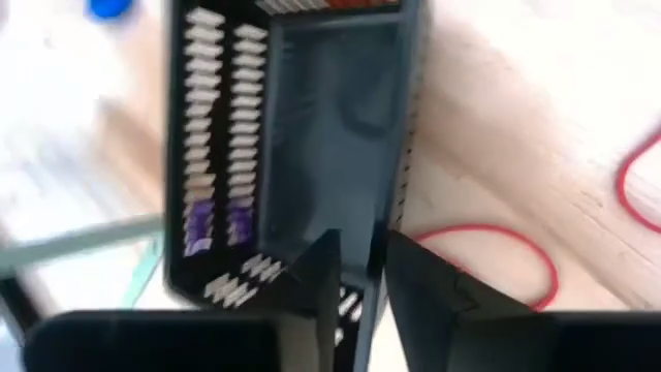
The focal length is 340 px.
**what is distance of the point at (215, 303) to the camera
No need to be exact.**
The camera is separated from the point at (215, 303) by 143 millimeters.

**How long would a straight line from the point at (615, 76) to the point at (634, 255) be? No need to be exact.**
As the crow flies, the point at (615, 76) to the point at (634, 255) is 67 millimeters.

**Work out how far the point at (634, 255) is from the camera's viewpoint. No need to be exact.**
The camera depth at the point at (634, 255) is 124 millimeters.

